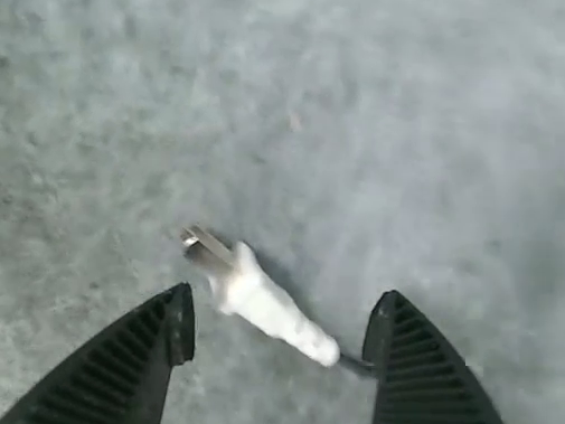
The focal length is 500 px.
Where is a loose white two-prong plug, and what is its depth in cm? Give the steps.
Location: (254, 299)
Opposite edges: (184, 230), (326, 366)
Apparent size = √((326 - 184)² + (366 - 230)²) = 197 px
Physical size ≈ 5.9 cm
Depth = focal length × physical size / apparent size = 500 × 5.9 / 197 = 15.0 cm
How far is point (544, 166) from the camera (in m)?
0.120
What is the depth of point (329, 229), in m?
0.137
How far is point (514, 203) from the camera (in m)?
0.125
